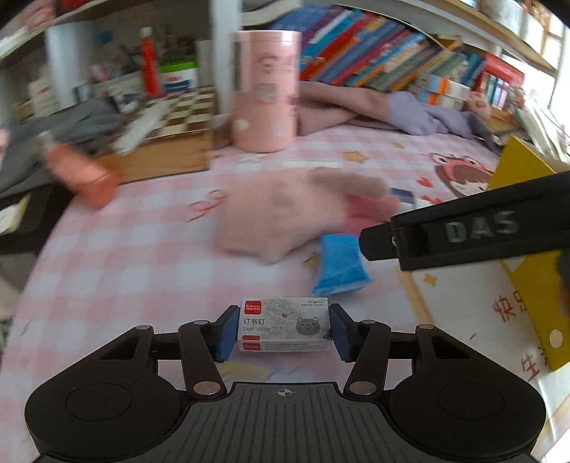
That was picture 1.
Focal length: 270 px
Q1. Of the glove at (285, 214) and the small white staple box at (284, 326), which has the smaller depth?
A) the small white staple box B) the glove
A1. A) the small white staple box

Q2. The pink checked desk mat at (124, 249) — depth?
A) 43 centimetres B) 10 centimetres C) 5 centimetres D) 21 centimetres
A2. D) 21 centimetres

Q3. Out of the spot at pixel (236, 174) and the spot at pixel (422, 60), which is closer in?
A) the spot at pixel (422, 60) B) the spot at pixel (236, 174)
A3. B) the spot at pixel (236, 174)

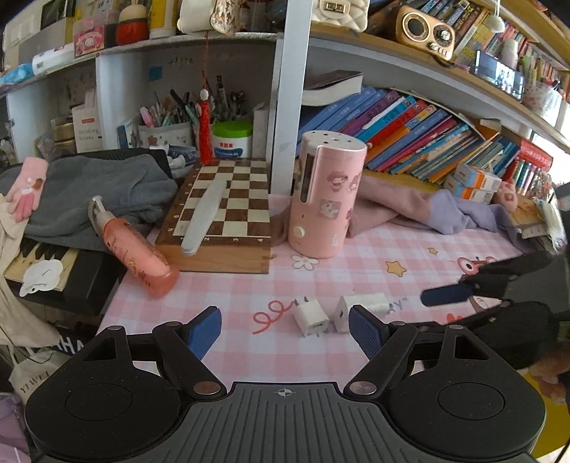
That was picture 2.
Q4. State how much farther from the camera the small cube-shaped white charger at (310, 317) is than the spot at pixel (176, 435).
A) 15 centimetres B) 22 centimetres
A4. B) 22 centimetres

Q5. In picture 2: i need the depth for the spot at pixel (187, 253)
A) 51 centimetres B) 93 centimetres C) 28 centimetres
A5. C) 28 centimetres

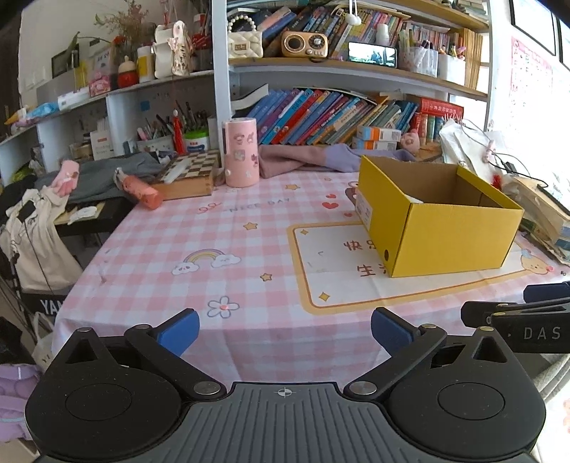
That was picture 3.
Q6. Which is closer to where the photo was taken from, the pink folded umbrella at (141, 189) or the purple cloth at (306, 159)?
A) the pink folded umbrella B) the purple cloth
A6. A) the pink folded umbrella

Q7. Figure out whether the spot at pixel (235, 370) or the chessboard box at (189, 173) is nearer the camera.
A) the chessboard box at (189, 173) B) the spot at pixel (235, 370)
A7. B) the spot at pixel (235, 370)

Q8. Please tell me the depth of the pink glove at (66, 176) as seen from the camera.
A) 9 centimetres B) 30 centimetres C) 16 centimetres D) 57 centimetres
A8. D) 57 centimetres

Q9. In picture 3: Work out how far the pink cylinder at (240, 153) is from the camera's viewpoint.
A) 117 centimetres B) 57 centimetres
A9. B) 57 centimetres

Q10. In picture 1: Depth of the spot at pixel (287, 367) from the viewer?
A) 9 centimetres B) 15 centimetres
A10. B) 15 centimetres

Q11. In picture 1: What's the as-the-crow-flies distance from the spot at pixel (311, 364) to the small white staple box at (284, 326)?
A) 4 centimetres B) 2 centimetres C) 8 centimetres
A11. A) 4 centimetres

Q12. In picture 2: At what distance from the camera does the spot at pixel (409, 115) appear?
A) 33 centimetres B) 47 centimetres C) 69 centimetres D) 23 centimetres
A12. B) 47 centimetres

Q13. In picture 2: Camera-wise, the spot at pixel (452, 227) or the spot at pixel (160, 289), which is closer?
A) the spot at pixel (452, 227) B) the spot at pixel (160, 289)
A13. B) the spot at pixel (160, 289)

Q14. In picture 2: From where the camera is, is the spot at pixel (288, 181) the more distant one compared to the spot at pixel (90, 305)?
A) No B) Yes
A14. B) Yes

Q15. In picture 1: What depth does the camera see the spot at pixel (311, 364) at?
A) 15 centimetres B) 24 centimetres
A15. A) 15 centimetres

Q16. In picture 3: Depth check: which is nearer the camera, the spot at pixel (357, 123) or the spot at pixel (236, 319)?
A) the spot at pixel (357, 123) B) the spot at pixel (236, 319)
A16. B) the spot at pixel (236, 319)

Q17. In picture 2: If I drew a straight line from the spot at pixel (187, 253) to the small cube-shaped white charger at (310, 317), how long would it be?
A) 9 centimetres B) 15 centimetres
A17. B) 15 centimetres

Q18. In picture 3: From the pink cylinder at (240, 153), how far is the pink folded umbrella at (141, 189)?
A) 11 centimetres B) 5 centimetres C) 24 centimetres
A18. C) 24 centimetres

